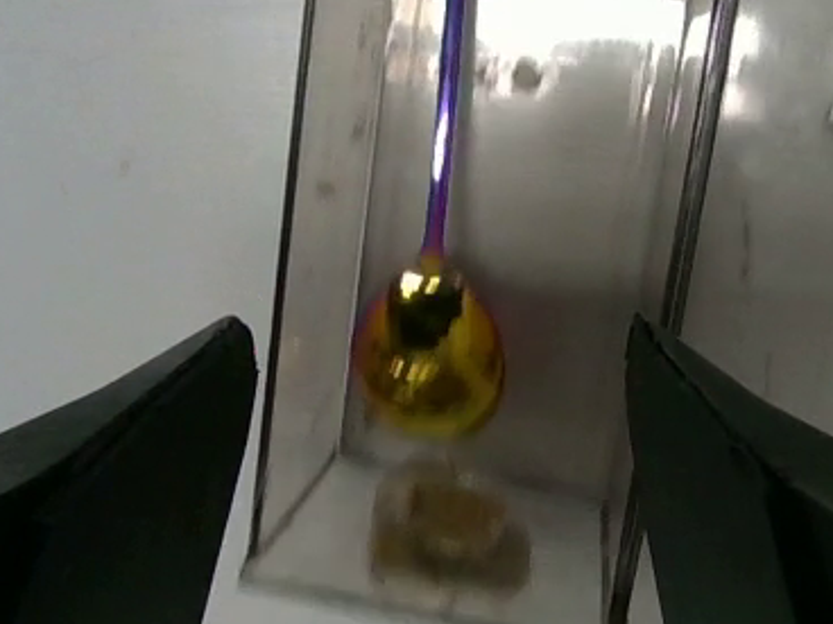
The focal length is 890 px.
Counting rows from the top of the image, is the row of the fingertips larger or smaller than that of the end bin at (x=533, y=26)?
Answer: The row number is larger for the fingertips.
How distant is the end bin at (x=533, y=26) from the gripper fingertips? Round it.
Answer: The end bin at (x=533, y=26) is 11 centimeters away.
